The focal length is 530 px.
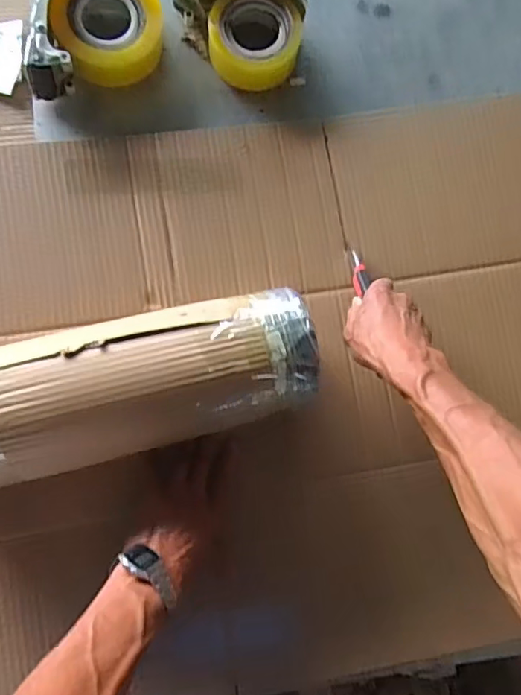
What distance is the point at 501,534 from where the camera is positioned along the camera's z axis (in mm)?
350

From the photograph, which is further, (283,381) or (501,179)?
(501,179)

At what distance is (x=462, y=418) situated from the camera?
41.0cm

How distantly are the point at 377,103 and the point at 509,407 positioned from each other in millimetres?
410

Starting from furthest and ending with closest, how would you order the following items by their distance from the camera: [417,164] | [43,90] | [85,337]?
[417,164] → [43,90] → [85,337]

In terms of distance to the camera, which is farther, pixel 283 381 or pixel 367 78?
pixel 367 78

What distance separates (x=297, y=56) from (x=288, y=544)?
58.7 cm

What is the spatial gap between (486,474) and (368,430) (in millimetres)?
270

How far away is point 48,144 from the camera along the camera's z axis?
0.59 m

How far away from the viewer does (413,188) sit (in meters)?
0.66

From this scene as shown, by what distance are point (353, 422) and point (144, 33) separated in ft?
1.66

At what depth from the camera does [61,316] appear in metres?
0.60

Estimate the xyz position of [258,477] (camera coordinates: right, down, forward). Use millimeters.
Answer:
(-2, 151, 625)

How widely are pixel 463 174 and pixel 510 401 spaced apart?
0.29 metres

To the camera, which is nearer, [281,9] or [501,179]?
[281,9]

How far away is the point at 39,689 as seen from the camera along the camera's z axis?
0.35m

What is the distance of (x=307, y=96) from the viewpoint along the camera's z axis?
25.94 inches

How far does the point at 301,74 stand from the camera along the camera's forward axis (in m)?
0.66

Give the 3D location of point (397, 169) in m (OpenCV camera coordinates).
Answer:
(0.169, -0.221, 0.662)

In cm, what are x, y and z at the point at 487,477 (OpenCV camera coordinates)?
(15.5, 8.9, 36.9)

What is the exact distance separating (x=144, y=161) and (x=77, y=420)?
0.32 meters

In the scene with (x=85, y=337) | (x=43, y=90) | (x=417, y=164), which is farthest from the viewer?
(x=417, y=164)

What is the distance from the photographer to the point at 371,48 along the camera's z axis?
670mm
